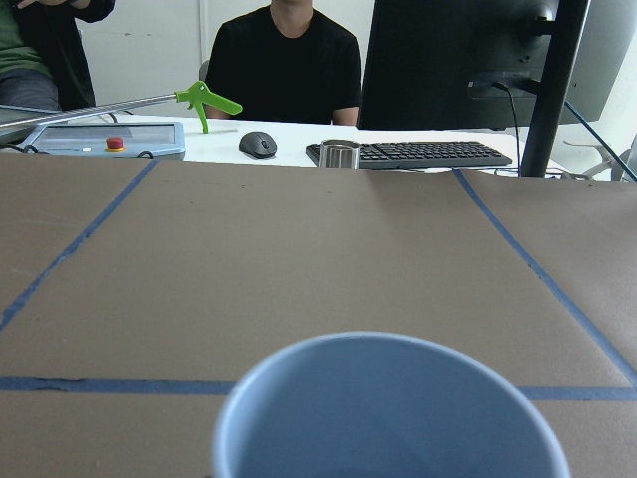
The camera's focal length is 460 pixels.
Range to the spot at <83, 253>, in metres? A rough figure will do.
0.38 metres

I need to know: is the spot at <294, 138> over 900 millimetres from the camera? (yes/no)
yes

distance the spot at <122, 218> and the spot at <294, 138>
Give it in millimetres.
742 millimetres

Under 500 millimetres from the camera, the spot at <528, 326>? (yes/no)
yes

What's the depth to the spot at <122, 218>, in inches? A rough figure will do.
18 inches

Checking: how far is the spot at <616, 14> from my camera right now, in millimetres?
758 millimetres

